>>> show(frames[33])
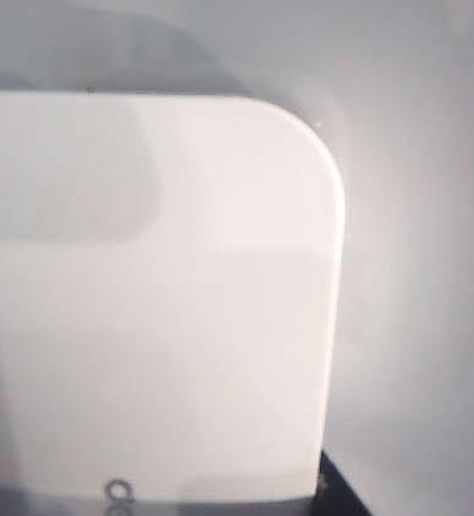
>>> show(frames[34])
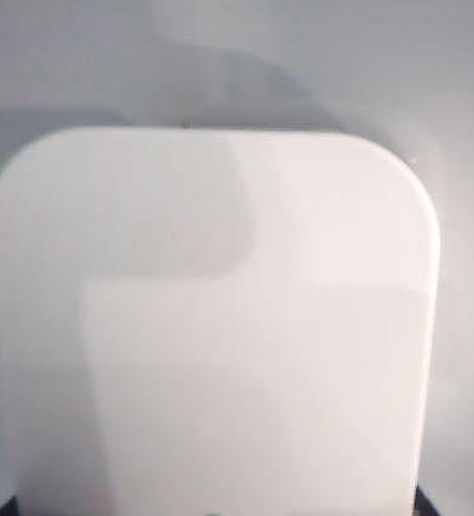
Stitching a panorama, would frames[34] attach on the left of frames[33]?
yes

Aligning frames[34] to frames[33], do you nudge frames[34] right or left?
left

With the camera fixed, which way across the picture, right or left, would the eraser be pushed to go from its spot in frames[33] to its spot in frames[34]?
right

